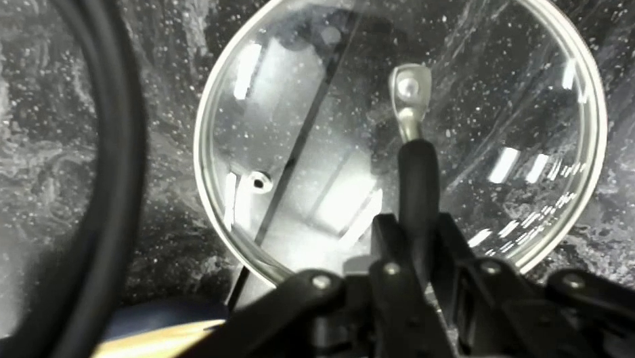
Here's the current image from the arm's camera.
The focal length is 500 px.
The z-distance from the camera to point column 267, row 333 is 3.9in.
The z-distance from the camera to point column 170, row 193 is 10.1in.
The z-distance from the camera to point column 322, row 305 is 4.4in.
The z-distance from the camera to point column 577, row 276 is 4.7in.
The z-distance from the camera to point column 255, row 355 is 3.7in.
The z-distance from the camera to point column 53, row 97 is 9.0in.
